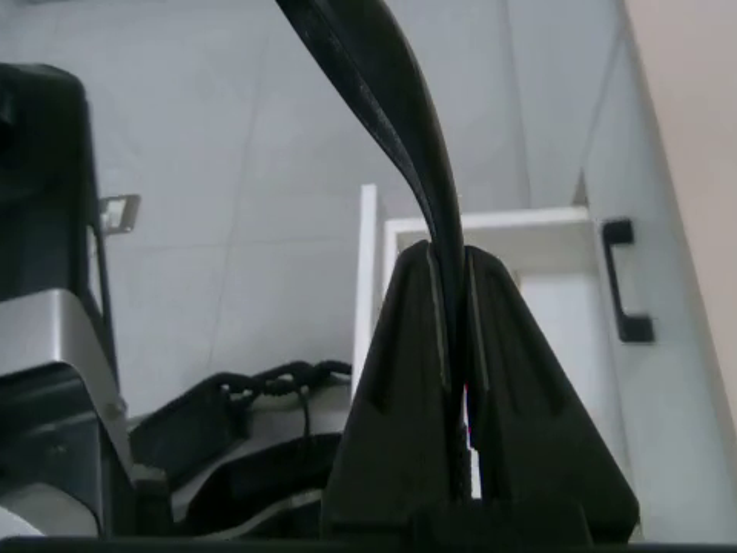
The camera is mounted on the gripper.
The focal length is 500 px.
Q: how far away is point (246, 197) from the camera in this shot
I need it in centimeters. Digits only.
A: 138.8
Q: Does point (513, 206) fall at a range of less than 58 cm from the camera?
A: no
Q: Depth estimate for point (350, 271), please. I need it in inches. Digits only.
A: 47.7
